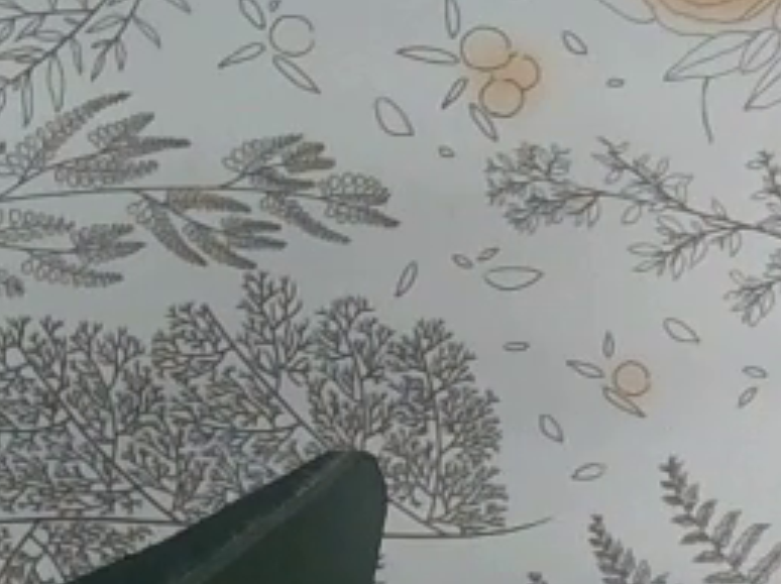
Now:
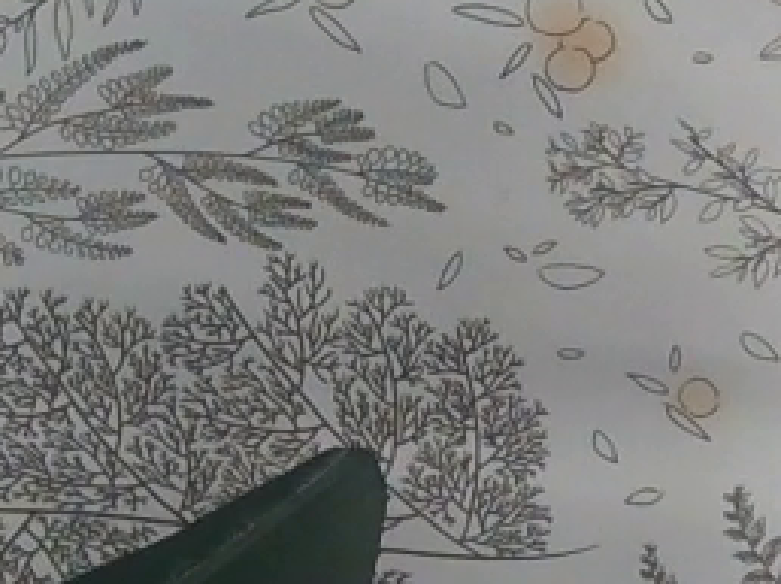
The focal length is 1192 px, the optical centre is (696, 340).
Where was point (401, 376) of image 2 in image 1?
[367, 375]
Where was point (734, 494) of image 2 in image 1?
[668, 464]
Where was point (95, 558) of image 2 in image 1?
[95, 559]
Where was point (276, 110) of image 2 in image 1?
[247, 146]
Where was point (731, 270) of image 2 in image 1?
[652, 265]
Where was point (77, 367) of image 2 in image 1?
[74, 385]
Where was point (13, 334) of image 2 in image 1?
[16, 358]
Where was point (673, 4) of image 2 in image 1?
[587, 38]
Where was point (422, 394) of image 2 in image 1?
[386, 391]
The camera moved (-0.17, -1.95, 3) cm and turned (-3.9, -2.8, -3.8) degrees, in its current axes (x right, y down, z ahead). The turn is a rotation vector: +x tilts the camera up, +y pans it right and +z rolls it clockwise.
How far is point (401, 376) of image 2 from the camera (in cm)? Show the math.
Same point in image 1: (367, 375)
Lens distortion: small
Without the rotation = (367, 375) rotated by (3.9, 2.8, 3.8) degrees = (430, 274)
Parallax in y = 274 - 376 = -102 px
Pixels from centre = 274 - 340 = -66 px
Depth = (focal length * move down - pixels from centre * move ahead) / parallax = (1192 * (-1.95) - (-66) * 3) / (-102) = (-2324.4 - (-198)) / (-102) = -2126.4 / (-102) = 20.8 cm
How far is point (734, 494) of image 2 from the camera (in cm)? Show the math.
Same point in image 1: (668, 464)
Lens distortion: small
Without the rotation = (668, 464) rotated by (3.9, 2.8, 3.8) degrees = (721, 382)
Parallax in y = 382 - 494 = -112 px
Pixels from centre = 382 - 340 = 42 px
Depth = (focal length * move down - pixels from centre * move ahead) / parallax = (1192 * (-1.95) - 42 * 3) / (-112) = (-2324.4 - 126) / (-112) = -2450.4 / (-112) = 21.9 cm
